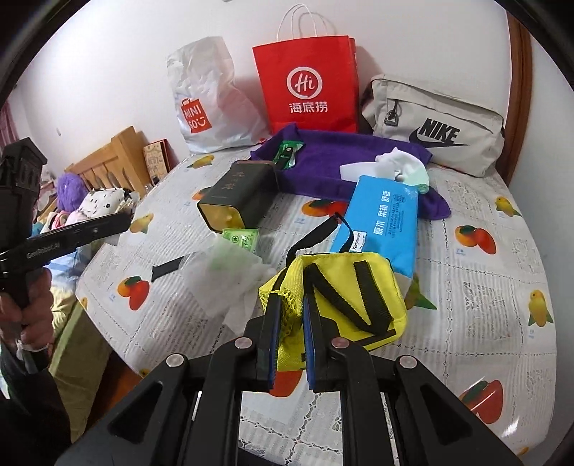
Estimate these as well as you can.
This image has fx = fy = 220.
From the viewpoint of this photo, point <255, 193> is 0.310 m away.
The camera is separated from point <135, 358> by 0.207 m.
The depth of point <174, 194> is 0.452 m.
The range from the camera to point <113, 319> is 0.248 m.
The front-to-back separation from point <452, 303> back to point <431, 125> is 0.144 m.
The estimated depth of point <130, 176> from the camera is 0.848 m.
